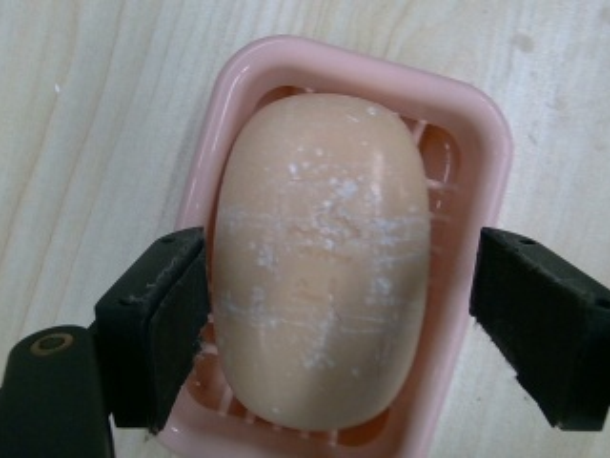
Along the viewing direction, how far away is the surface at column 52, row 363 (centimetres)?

Roughly 6.1 cm.

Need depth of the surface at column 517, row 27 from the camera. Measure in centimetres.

14.1 cm or so.

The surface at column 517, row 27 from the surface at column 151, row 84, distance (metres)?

Estimated: 0.128 m.

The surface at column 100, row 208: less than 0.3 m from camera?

yes

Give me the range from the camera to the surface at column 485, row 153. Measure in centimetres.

It's 11.8 cm away.

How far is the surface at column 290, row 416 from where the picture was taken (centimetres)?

It's roughly 8.9 cm from the lens.

